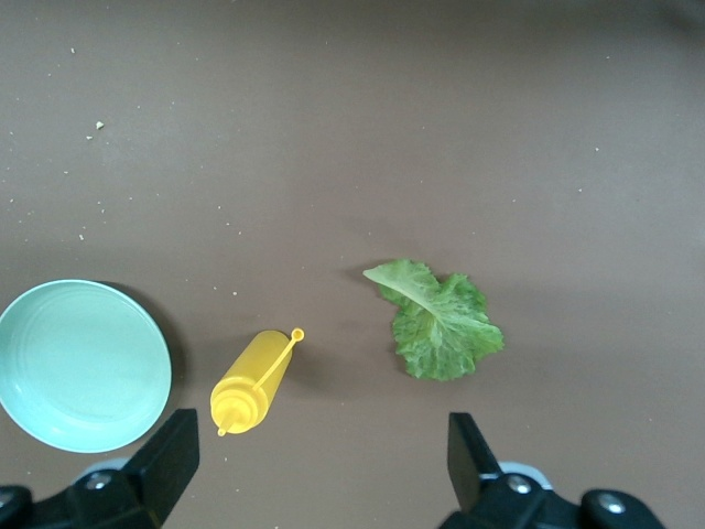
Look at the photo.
Query: If a detector's box for the yellow bottle @ (243, 396) landed squarely on the leaf, is the box displaced to the left or right of where it belongs?
[A] right
[B] left
Result: [A]
Query: If this image were split down the middle into two tiles, which tile would lack the yellow bottle @ (243, 396), left or right?
[A] left
[B] right
Result: [B]
Query: The plate @ (86, 366) never gets reached by a sideways scan starting at the image centre if the scan goes which way, right or left?
[A] left
[B] right
Result: [B]
